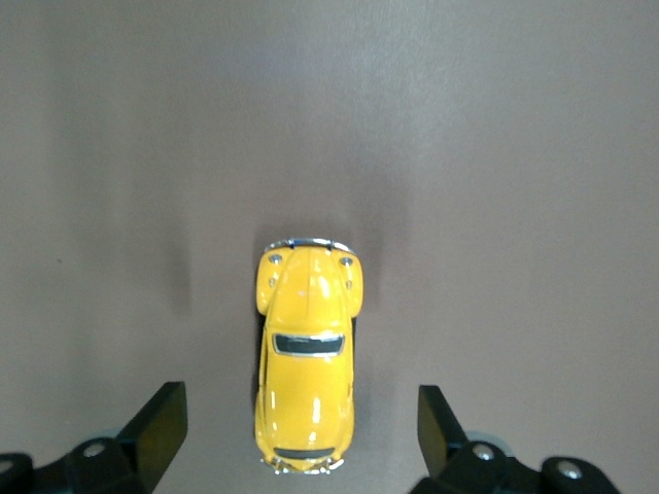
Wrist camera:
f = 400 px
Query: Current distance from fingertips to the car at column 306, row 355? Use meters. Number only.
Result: 0.016
